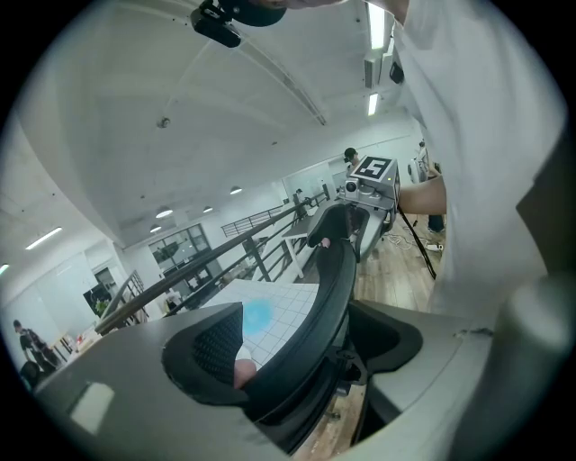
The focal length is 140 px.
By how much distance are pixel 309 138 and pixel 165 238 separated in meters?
7.04

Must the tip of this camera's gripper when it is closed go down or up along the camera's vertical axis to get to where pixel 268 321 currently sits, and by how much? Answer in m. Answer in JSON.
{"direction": "down", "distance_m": 0.344}

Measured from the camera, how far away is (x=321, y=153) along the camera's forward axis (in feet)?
14.92

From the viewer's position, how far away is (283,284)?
76.9 cm

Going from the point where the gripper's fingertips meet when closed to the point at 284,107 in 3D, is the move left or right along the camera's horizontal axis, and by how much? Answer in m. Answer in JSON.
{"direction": "left", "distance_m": 0.196}

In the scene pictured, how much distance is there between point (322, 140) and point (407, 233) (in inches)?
161.97

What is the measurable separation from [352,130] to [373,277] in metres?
4.69

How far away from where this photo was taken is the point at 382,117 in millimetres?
3129

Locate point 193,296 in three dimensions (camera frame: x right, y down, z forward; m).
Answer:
(-0.825, 0.545, 0.927)

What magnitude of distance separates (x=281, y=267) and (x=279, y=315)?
60.04 inches

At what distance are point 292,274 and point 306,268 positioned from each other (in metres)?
0.34

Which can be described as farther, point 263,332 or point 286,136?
point 286,136

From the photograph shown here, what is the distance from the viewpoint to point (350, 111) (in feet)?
11.24

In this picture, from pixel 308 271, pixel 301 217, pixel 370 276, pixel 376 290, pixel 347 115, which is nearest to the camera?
pixel 376 290

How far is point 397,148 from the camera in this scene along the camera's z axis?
3.38 meters

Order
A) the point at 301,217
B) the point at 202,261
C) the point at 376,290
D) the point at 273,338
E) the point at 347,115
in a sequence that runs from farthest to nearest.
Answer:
the point at 347,115, the point at 301,217, the point at 376,290, the point at 202,261, the point at 273,338

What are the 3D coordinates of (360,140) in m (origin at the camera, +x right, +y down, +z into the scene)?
(2.282, -3.032, 3.812)

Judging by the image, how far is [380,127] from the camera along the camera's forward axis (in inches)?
130.62

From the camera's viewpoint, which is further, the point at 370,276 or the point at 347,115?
the point at 347,115

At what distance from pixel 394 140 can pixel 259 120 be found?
4168 mm

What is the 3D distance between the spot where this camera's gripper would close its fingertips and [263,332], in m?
0.54

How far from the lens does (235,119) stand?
2512 millimetres

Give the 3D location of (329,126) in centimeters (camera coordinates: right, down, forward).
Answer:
(130.2, -363.6, 397.0)

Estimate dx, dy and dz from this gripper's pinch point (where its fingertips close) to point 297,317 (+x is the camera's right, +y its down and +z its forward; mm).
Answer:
(14, 303, 401)

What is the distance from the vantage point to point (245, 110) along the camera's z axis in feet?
7.79

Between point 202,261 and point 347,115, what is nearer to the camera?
point 202,261

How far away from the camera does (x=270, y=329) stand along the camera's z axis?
48.6 cm
